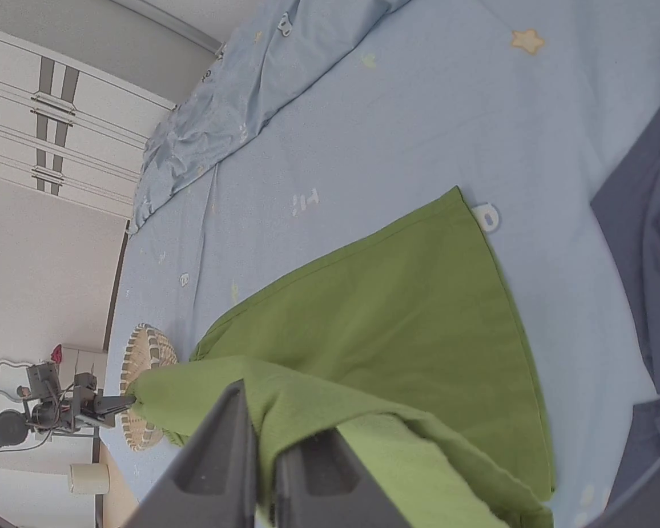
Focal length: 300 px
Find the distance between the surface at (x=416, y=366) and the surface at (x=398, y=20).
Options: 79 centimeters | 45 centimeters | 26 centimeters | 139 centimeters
45 centimeters
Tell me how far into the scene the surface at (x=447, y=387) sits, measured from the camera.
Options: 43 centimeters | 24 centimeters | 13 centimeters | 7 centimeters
24 centimeters
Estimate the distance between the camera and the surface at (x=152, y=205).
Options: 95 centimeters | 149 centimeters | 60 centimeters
95 centimeters
